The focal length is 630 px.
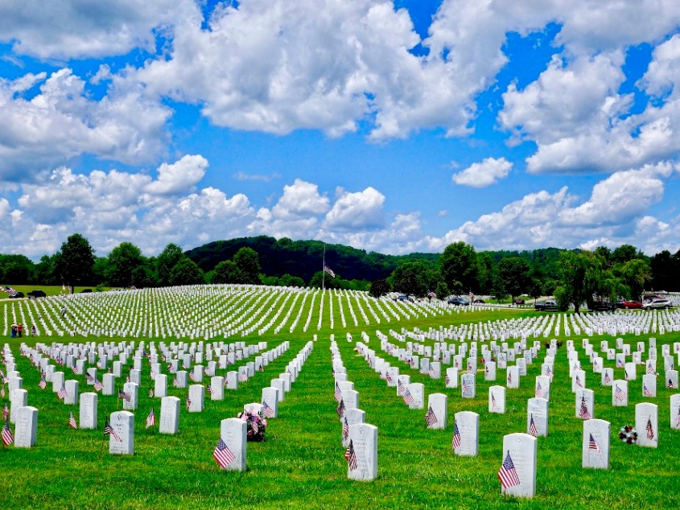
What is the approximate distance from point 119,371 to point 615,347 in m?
22.2

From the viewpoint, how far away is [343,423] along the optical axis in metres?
11.8

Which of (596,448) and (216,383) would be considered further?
(216,383)

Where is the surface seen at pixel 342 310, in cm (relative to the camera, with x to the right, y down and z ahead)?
(26, 580, 6513)

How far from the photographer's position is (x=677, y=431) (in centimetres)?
1218

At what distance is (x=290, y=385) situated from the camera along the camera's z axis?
64.6 ft

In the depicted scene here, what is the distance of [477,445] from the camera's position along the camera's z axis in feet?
33.8

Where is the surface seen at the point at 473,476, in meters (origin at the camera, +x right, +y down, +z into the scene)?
(1.87, 3.10, 8.77)

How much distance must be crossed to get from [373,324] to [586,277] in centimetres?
2047

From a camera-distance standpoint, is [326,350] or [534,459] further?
[326,350]

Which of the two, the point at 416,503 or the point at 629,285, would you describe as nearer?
the point at 416,503

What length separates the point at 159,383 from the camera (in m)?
17.7

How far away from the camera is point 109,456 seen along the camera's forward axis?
9954mm

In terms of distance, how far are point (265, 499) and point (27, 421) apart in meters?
5.18

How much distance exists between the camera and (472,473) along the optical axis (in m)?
8.94

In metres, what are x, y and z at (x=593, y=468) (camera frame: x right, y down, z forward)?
(3.80, 3.21, 9.38)

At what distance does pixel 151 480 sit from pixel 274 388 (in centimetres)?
609

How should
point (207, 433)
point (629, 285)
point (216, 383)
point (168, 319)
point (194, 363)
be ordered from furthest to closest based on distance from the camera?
point (629, 285) → point (168, 319) → point (194, 363) → point (216, 383) → point (207, 433)

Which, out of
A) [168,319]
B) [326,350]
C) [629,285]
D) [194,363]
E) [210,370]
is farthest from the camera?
[629,285]

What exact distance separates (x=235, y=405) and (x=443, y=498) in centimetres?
956

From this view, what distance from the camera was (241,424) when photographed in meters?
9.21

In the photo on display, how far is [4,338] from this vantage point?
4649cm

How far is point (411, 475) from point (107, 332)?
43.5m
